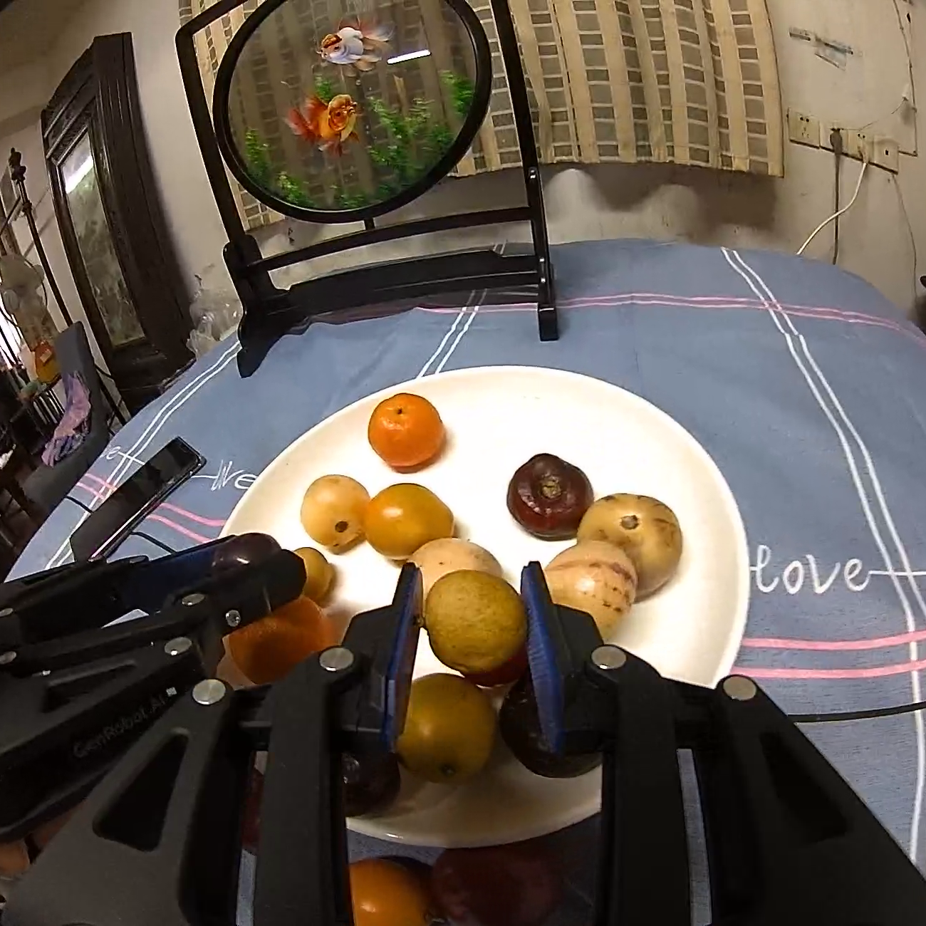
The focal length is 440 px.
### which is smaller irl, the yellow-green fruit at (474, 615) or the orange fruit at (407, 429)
yellow-green fruit

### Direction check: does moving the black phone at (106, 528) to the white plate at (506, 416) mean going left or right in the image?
right

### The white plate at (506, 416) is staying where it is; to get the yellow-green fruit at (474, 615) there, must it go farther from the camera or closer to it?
farther

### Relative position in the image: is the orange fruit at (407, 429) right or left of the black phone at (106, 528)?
right

